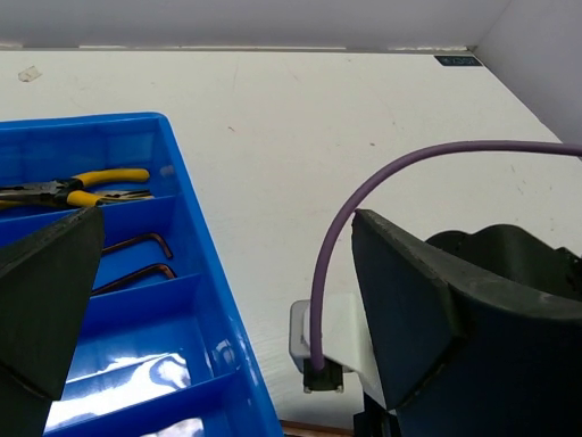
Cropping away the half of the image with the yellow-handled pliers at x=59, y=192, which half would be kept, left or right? right
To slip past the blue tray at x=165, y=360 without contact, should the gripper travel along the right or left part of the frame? right
